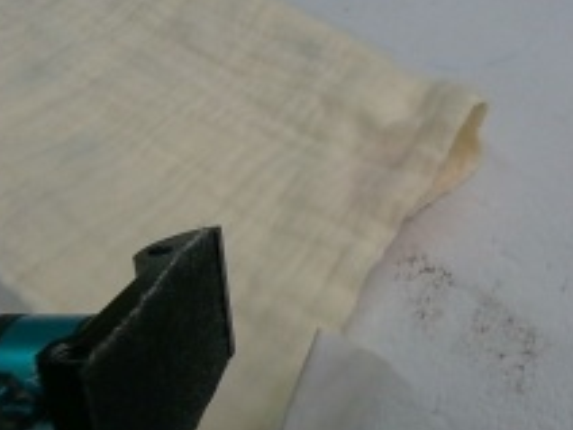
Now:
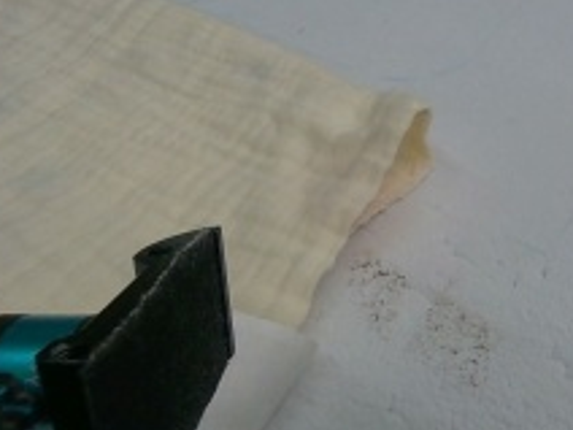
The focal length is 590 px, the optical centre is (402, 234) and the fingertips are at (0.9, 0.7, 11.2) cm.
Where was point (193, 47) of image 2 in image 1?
[240, 20]
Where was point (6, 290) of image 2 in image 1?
[50, 263]
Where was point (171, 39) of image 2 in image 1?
[218, 10]
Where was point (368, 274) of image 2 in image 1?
[415, 269]
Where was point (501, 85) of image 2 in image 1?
[553, 80]
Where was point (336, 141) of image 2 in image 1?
[387, 130]
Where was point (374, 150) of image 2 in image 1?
[428, 141]
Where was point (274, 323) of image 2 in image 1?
[320, 316]
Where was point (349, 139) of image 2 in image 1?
[400, 128]
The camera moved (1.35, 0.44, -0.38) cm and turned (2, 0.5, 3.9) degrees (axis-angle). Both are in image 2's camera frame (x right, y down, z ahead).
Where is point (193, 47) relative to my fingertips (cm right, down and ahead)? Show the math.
Same point in image 1: (240, 20)
Lens distortion: small
Without the rotation = (240, 20) rotated by (-2, -0.5, -3.9) degrees = (223, 54)
Parallax in x = 223 - 193 = 30 px
Pixels from centre = 223 - 402 = -179 px
Depth = (focal length · move right - pixels from centre · move ahead) / parallax = (590 · 1.35 - (-179) · (-0.38)) / 30 = (796.5 - 68.02) / 30 = 728.48 / 30 = 24.3 cm
Right of the camera = (x - centre x) · depth / focal length = (193 - 402) · 24.3 / 590 = -8.6 cm
Down from the camera = (y - centre y) · depth / focal length = (47 - 234) · 24.3 / 590 = -7.7 cm
Offset = (right, down, depth) - fingertips = (-8.6, -7.7, 24.3) - (0.9, 0.7, 11.2) = (-9.5, -8.4, 13.1) cm
Would closing now pinch that exact spot? no
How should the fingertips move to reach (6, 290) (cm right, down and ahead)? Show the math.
Same point in image 1: (50, 263)
Lens distortion: small
Without the rotation = (50, 263) rotated by (-2, -0.5, -3.9) degrees = (45, 308)
Parallax in x = 45 - 6 = 39 px
Pixels from centre = 45 - 402 = -357 px
Depth = (focal length · move right - pixels from centre · move ahead) / parallax = (590 · 1.35 - (-357) · (-0.38)) / 39 = (796.5 - 135.66) / 39 = 660.84 / 39 = 16.9 cm
Right of the camera ≈ -11.5 cm
Down from the camera ≈ 1.6 cm
Offset = (right, down, depth) - fingertips = (-11.5, 1.6, 16.9) - (0.9, 0.7, 11.2) = (-12.4, 0.9, 5.7) cm
Would closing now pinch that exact spot? no
